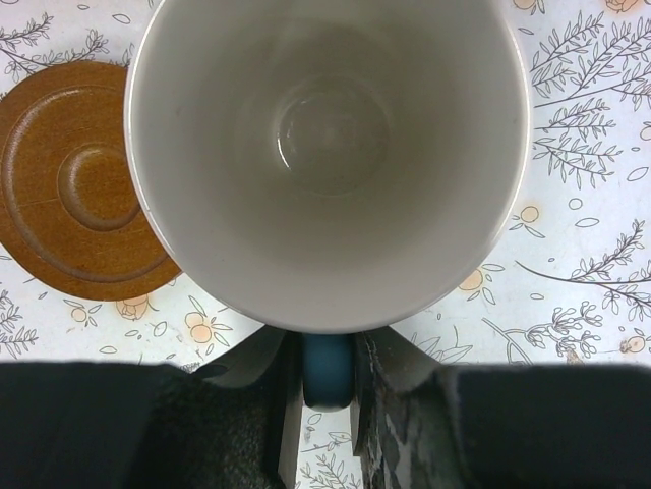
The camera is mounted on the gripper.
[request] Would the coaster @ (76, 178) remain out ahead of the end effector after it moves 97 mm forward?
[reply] No.
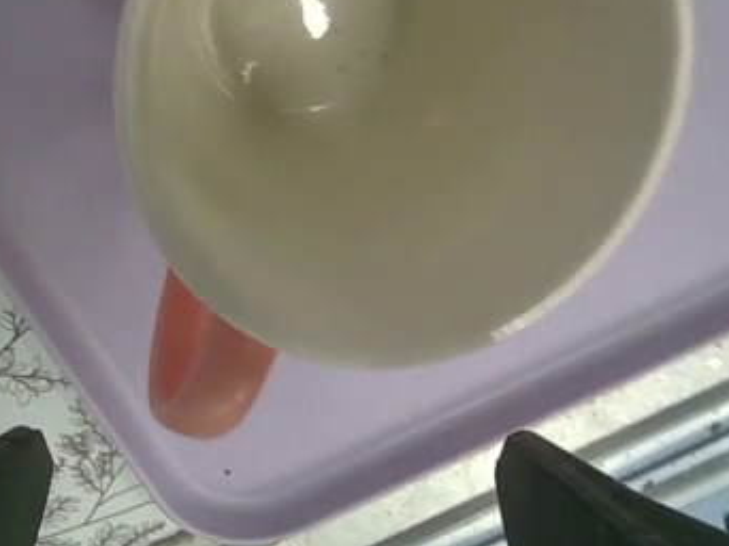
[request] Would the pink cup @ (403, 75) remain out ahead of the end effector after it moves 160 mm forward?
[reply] No.
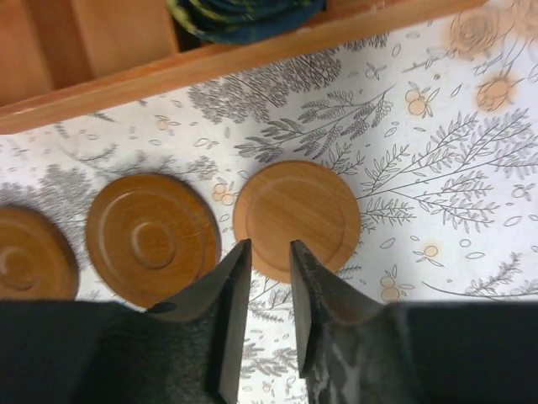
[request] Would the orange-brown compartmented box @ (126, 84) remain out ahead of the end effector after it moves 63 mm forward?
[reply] Yes.
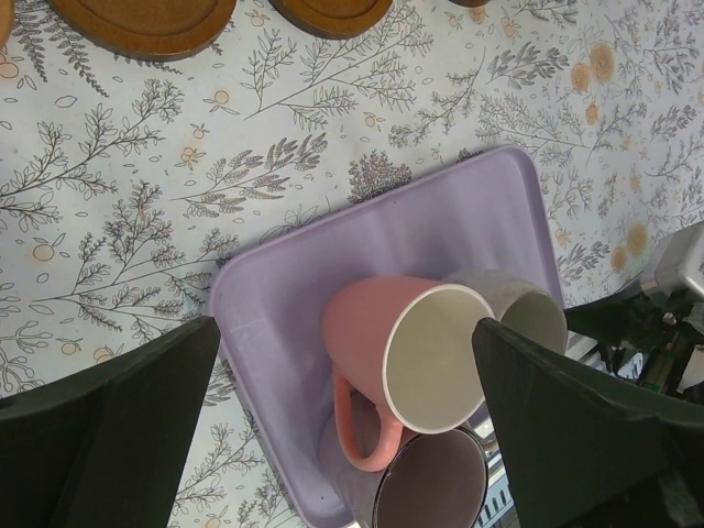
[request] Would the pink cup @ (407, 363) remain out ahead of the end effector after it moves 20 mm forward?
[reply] Yes.
